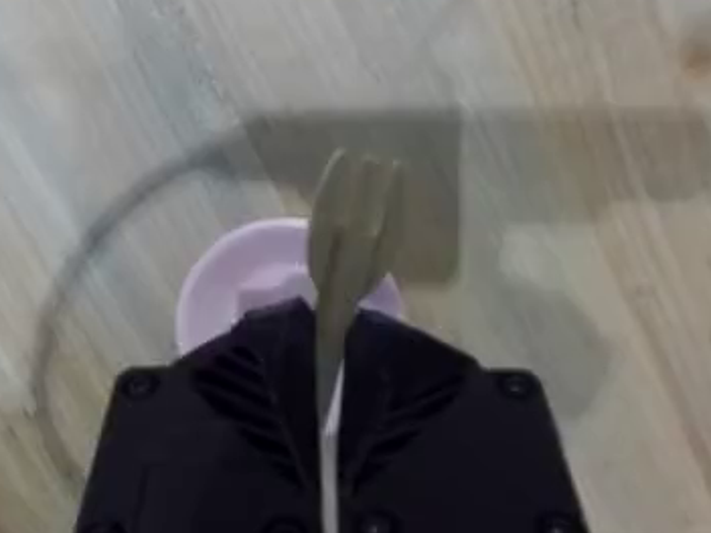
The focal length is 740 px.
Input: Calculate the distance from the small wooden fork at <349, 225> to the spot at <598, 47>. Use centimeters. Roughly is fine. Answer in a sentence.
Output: The distance from the small wooden fork at <349, 225> to the spot at <598, 47> is 11 centimeters.
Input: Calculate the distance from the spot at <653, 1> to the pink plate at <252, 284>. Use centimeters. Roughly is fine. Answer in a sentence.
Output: The distance from the spot at <653, 1> to the pink plate at <252, 284> is 16 centimeters.
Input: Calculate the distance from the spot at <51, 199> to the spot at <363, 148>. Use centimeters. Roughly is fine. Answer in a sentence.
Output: The distance from the spot at <51, 199> to the spot at <363, 148> is 11 centimeters.
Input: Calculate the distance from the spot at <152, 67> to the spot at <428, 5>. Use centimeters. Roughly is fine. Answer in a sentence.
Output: The distance from the spot at <152, 67> to the spot at <428, 5> is 9 centimeters.
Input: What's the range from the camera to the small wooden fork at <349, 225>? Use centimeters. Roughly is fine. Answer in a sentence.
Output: The range from the camera to the small wooden fork at <349, 225> is 21 centimeters.
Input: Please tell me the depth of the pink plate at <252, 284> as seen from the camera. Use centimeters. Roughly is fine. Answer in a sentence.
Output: The range from the camera to the pink plate at <252, 284> is 26 centimeters.
